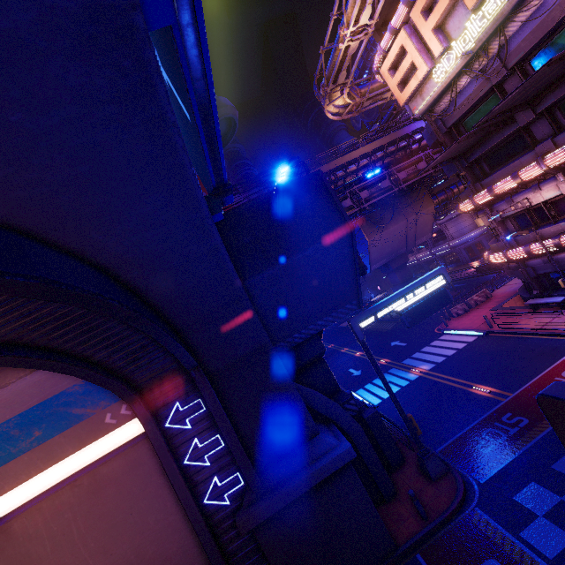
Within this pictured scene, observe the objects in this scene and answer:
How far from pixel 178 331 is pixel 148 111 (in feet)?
23.9

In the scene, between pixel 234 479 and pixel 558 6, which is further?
pixel 558 6

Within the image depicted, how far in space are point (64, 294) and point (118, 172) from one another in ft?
7.16

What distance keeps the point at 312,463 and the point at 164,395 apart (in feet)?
18.5

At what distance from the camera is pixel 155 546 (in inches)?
379

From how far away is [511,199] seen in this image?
19.3m

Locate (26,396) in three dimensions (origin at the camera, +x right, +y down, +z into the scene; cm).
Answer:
(-704, 314, 775)

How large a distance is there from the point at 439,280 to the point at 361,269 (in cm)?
352

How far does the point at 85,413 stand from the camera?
9242 mm

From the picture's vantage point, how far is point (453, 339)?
2359 centimetres

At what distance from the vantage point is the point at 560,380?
44.0ft

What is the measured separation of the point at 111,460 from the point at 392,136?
3334 centimetres

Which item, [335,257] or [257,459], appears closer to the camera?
[257,459]

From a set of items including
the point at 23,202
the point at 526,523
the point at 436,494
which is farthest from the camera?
the point at 436,494

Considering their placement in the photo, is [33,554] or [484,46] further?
[484,46]

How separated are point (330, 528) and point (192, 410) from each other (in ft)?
20.2

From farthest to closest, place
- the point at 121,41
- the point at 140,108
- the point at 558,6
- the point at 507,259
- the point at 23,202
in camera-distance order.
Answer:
the point at 507,259 → the point at 558,6 → the point at 23,202 → the point at 140,108 → the point at 121,41

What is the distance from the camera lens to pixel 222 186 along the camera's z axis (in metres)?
7.04

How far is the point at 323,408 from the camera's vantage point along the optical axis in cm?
1190

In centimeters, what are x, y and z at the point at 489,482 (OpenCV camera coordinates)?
(769, 743, 1050)

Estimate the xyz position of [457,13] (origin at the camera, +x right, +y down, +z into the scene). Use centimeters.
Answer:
(994, -1525, 1603)

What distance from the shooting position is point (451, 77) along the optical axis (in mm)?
18016

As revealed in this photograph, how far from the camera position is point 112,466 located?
975cm
